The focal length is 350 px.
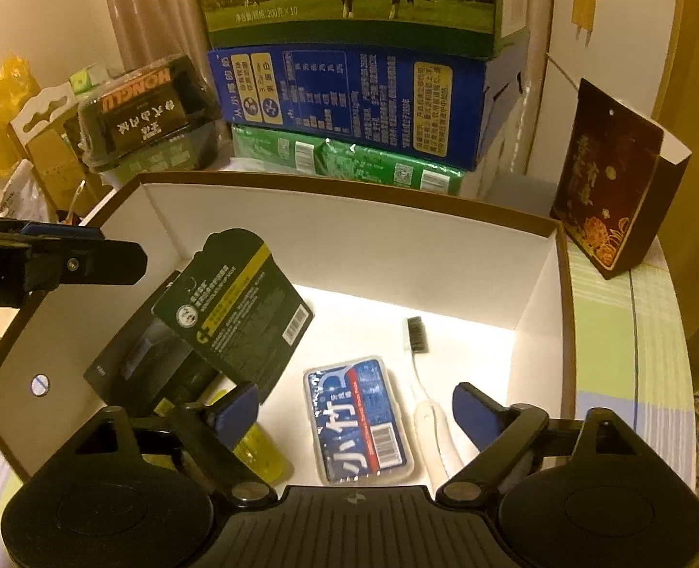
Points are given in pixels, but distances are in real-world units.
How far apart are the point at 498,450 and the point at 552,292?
0.450 feet

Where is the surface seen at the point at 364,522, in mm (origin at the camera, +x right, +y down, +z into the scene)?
(2, 38, 48)

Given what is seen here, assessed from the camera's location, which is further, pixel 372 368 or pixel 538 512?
pixel 372 368

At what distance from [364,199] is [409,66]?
0.102 meters

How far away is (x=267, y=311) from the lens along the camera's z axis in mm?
255

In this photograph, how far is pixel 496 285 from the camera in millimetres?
234

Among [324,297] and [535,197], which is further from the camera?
[535,197]

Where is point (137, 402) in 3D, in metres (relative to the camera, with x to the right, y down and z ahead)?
(-0.147, 0.080, 0.209)

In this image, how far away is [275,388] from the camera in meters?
0.256

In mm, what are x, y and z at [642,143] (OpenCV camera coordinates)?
(220, -109, 189)

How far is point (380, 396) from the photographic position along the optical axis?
0.215 meters

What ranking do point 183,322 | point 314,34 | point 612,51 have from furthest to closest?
point 612,51, point 314,34, point 183,322

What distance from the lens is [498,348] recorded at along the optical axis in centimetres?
25.7

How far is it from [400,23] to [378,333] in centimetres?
22.7

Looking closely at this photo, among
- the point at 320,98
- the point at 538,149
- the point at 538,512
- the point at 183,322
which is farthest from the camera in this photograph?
the point at 538,149

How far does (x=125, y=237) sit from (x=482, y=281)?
296 mm

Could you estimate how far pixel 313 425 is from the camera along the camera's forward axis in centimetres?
20.9

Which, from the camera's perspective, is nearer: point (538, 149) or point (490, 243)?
point (490, 243)

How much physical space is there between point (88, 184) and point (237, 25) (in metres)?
0.928

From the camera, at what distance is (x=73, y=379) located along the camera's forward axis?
0.230 m

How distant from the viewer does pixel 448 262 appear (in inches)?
9.27

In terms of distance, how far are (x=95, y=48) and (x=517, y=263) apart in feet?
6.596

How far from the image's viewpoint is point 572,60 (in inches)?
22.81
